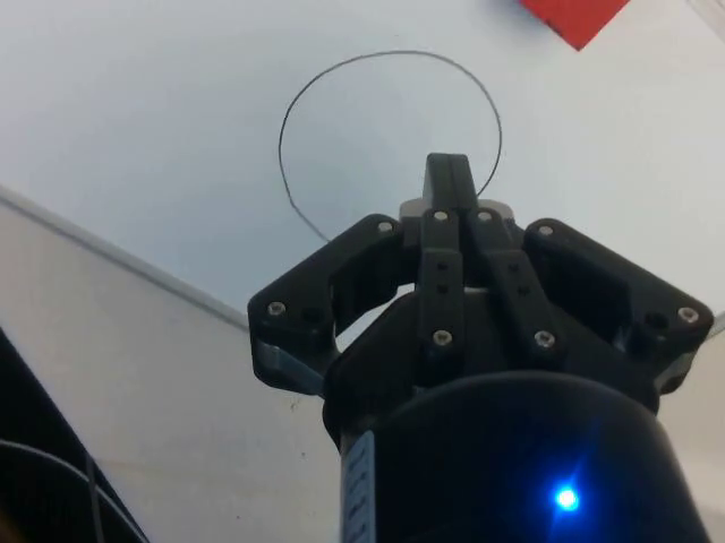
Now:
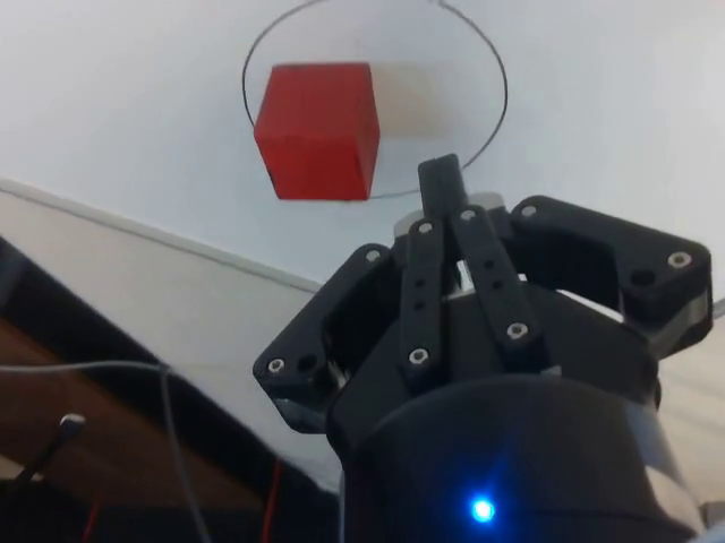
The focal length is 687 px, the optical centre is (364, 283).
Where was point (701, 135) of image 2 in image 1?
[631, 213]
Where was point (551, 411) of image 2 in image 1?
on the gripper
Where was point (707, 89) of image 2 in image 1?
[642, 175]
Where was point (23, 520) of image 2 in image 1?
out of view
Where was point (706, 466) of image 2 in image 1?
out of view
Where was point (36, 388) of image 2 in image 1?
out of view
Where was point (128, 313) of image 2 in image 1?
[57, 360]
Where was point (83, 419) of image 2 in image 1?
out of view
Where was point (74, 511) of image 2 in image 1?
out of view
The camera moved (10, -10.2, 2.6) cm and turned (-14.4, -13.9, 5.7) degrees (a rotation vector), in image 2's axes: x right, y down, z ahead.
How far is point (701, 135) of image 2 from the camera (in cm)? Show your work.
Match in image 1: (631, 213)
Lens distortion: small
Corrected for the turn = (631, 213) rotated by (14.4, 13.9, -5.7) degrees = (857, -38)
Disparity in y = -38 - 135 = -173 px
Pixels from centre = -38 - 283 = -321 px
Depth = (focal length · move down - pixels from centre · move ahead) / disparity = (687 · (-10.2) - (-321) · 2.6) / (-173) = (-7007.4 - (-834.6)) / (-173) = -6172.8 / (-173) = 35.7 cm
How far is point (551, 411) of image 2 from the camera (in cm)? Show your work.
Match in image 1: it moves with the camera, so can't triangulate
Depth by eye ≈ 11.3 cm
